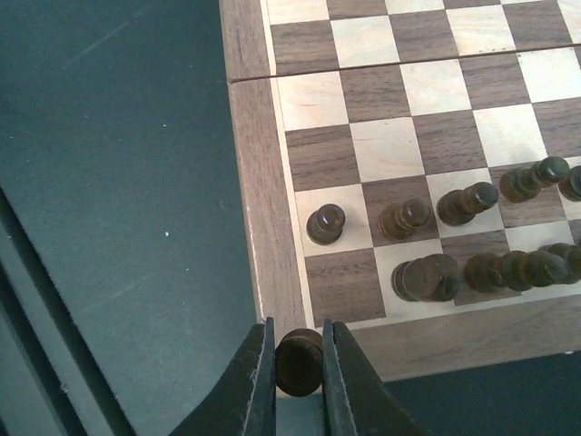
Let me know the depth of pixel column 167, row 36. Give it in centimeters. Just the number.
20.3

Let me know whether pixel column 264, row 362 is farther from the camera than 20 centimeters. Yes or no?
no

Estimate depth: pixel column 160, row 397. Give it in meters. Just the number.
0.162

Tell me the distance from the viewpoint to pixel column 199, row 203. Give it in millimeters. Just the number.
182

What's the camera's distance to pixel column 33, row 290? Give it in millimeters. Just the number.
171

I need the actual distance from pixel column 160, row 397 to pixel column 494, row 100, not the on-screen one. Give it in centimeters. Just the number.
21.3

